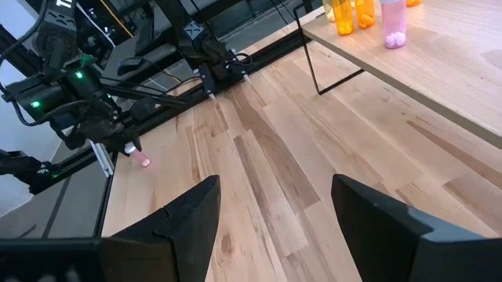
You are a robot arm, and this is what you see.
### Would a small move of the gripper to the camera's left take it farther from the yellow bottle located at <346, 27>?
yes

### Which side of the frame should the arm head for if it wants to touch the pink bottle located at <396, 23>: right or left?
right

